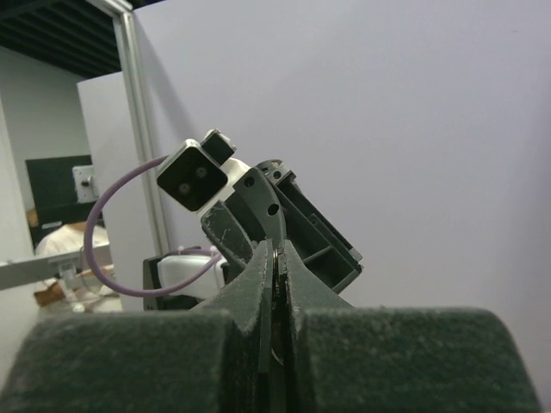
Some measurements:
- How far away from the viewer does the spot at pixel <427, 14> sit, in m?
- Approximately 0.602m.
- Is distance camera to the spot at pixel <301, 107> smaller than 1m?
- Yep
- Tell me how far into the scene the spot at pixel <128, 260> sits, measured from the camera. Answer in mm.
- About 911mm from the camera.
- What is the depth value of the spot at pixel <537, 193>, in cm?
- Somewhere near 61.2cm.
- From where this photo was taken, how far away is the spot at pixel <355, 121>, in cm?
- 66.0cm or so.
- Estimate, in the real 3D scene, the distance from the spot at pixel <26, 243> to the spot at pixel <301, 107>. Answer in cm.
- roughly 250.1cm
